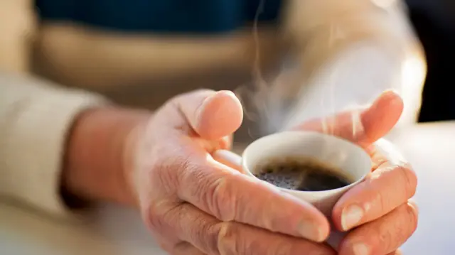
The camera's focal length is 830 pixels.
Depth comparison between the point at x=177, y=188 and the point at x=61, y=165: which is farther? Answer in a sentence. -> That would be the point at x=61, y=165.
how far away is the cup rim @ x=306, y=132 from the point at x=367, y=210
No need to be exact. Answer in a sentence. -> I get 7 cm.
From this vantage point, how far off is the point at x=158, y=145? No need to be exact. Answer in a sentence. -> That's 52 cm.
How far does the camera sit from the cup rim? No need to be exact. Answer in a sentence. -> The camera is 50 cm from the cup rim.
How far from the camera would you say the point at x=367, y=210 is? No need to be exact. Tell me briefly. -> Roughly 45 cm.
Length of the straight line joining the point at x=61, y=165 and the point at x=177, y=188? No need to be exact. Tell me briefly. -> roughly 14 cm
